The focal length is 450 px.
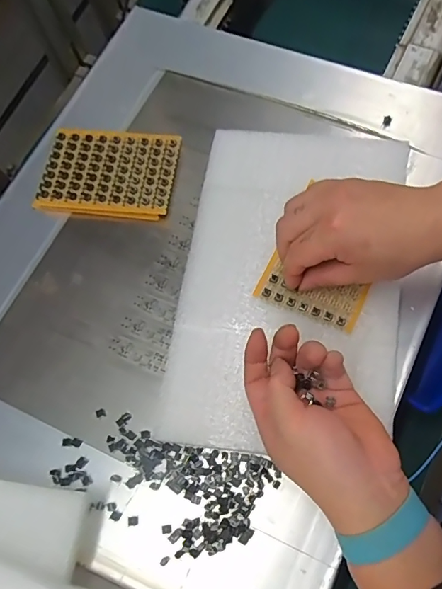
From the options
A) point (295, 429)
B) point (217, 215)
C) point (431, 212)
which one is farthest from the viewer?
point (217, 215)

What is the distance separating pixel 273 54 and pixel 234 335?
12.30 inches

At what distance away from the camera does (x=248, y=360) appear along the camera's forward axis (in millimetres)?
321

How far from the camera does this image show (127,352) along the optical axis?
0.39 metres

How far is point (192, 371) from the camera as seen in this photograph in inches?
14.22

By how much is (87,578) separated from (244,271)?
269 millimetres

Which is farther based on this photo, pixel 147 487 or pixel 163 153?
pixel 163 153

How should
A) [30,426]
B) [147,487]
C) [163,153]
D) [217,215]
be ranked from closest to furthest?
[147,487] < [30,426] < [217,215] < [163,153]

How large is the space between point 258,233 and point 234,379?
0.13 metres

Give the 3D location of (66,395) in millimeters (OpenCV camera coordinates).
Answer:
(-128, 87, 385)

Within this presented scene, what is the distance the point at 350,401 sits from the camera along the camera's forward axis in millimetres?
299

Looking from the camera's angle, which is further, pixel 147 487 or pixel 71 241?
pixel 71 241

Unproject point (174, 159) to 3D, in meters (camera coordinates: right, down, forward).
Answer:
(-0.041, -0.125, 0.459)

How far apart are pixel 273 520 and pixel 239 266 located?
0.688 ft

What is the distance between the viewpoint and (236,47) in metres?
0.51

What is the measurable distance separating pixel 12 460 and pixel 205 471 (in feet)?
0.50

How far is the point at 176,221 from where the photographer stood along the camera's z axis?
439mm

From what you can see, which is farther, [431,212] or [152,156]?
[152,156]

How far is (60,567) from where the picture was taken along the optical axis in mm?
295

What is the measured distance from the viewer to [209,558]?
1.024 ft

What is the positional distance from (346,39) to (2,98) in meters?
1.17

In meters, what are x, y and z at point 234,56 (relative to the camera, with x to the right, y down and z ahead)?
(0.018, -0.239, 0.501)

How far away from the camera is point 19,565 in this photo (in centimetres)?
29.7
